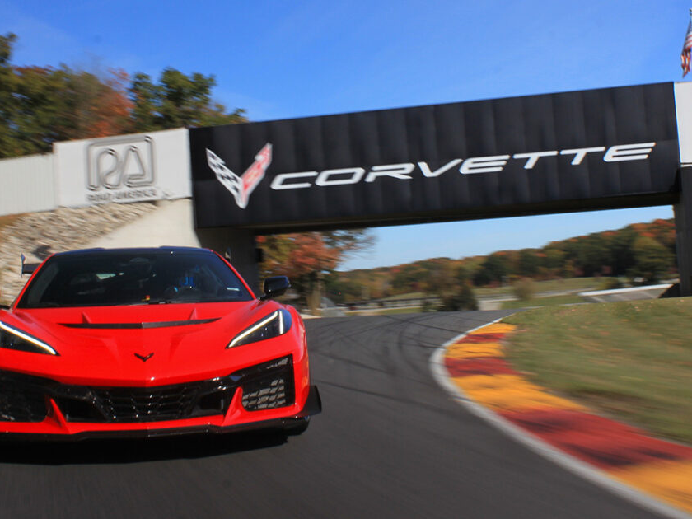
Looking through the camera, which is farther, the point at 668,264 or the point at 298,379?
the point at 668,264

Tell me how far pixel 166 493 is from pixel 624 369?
17.5ft

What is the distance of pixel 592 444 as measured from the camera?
4076 millimetres

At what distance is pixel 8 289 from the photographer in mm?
22304

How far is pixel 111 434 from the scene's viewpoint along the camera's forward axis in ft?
11.3

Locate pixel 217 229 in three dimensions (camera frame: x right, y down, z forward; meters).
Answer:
(-4.69, -1.10, 24.61)

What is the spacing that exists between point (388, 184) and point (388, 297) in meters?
26.2

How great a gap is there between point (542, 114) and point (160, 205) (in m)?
13.3

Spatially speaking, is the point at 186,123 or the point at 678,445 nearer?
the point at 678,445

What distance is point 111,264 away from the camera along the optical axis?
5108 mm

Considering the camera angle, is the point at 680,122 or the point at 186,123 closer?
the point at 680,122

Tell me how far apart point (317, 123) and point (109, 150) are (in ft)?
24.3

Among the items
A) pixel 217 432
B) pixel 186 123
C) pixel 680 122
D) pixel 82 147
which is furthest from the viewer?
pixel 186 123

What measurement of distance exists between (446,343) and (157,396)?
7.02 metres

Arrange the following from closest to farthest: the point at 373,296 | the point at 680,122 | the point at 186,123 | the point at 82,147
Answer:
the point at 680,122, the point at 82,147, the point at 186,123, the point at 373,296

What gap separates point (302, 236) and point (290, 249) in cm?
122

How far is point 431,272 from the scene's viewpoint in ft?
161

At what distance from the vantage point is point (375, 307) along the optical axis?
44.9 m

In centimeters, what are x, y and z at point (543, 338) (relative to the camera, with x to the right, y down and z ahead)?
(312, 124, 1032)

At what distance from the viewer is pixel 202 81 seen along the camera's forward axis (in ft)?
138

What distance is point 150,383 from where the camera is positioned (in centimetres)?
349

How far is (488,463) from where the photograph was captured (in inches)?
146

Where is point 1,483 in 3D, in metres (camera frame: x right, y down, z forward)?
(-1.75, 1.14, 3.50)
